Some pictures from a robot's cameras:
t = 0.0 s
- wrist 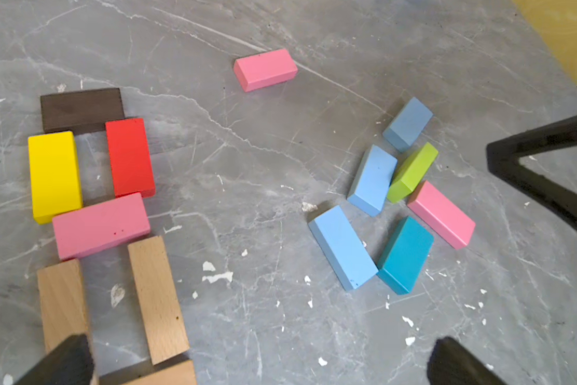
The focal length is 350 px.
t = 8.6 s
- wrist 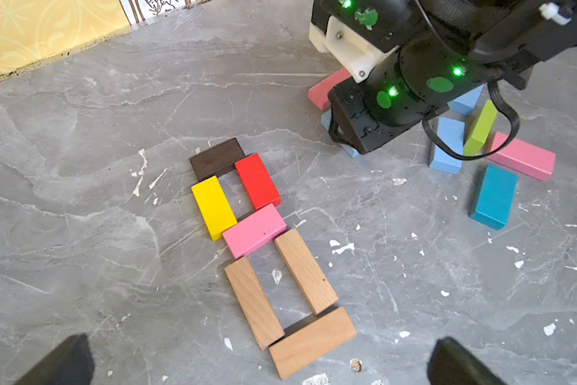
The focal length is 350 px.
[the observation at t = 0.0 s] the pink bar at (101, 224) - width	3.1 centimetres
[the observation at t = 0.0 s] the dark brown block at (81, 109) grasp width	3.4 centimetres
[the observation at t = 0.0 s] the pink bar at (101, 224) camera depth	24.3 centimetres
